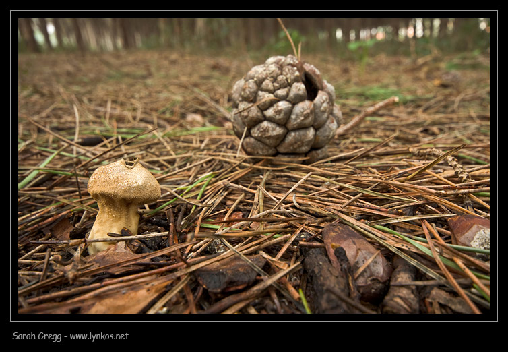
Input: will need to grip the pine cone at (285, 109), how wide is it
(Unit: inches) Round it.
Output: Around 3in across.
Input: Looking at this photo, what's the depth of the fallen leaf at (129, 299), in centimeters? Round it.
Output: Somewhere near 13cm.
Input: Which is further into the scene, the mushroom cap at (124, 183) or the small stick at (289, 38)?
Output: My answer is the small stick.
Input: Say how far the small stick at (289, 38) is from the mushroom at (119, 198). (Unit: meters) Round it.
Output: That's roughly 0.14m.
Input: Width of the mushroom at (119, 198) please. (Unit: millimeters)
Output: Looks like 33mm.
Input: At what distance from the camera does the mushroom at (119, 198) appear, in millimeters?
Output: Maybe 151mm.
